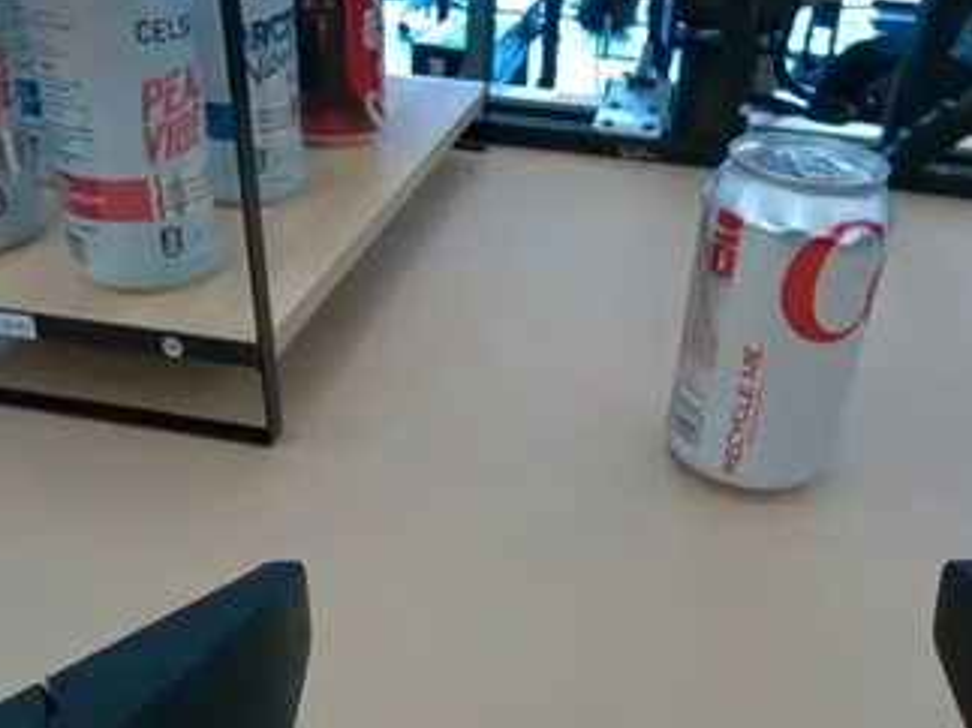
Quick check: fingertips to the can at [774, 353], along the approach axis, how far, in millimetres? About 245 mm, forward only.
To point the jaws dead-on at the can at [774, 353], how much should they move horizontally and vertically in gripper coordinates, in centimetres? Shift 7.6 cm right and 3.6 cm down.
